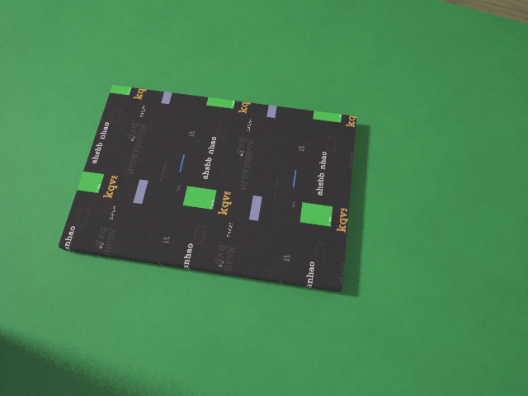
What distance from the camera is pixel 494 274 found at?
10.96 inches

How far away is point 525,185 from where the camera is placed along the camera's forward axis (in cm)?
30.1

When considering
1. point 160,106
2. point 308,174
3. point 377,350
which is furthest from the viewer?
point 160,106

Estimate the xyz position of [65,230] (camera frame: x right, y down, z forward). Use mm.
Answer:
(-139, 23, 281)

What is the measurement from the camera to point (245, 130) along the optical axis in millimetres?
308

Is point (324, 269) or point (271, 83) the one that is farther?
point (271, 83)

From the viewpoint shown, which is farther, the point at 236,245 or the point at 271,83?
the point at 271,83

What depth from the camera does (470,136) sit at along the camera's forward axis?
1.036 feet

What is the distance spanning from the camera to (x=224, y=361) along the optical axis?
0.851ft

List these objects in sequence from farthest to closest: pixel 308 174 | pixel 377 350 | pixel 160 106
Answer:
1. pixel 160 106
2. pixel 308 174
3. pixel 377 350

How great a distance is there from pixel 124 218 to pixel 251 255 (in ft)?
0.31

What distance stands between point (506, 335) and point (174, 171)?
0.25 m

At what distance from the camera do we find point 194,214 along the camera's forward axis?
0.28 metres

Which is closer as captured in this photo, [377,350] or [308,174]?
[377,350]

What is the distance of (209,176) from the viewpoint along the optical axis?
0.29 meters

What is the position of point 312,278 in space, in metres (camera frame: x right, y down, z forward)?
(0.032, 0.054, 0.269)

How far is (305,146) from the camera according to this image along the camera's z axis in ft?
0.99

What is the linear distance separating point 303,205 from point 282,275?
5.3 cm

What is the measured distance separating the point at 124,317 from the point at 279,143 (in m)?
0.17

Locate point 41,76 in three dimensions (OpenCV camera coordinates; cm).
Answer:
(-18.7, -10.3, 33.7)

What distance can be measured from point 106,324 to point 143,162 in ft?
0.38

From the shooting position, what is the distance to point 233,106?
1.034ft

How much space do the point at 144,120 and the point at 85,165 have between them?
5.6cm
